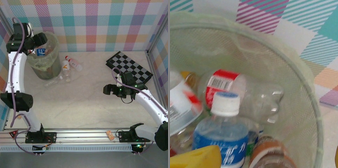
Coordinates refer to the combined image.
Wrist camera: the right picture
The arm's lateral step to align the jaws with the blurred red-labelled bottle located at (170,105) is 12 centimeters left.
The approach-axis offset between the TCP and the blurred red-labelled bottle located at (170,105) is 8 centimeters.
